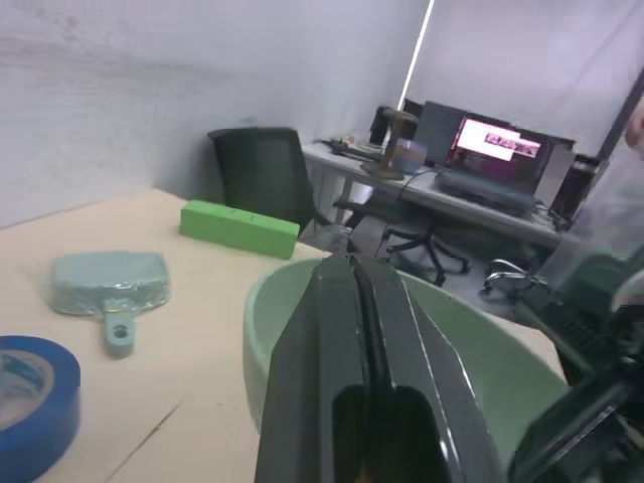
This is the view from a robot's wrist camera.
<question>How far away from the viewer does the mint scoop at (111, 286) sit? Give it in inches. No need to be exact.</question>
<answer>18 in</answer>
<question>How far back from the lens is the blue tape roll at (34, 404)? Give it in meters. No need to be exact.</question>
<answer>0.28 m</answer>
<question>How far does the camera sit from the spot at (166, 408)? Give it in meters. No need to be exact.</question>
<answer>0.34 m</answer>
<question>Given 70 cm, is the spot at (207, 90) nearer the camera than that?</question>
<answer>No</answer>
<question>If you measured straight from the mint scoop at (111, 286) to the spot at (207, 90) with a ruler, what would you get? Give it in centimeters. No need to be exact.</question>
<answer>57 cm</answer>
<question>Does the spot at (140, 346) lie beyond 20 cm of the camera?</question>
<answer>Yes</answer>
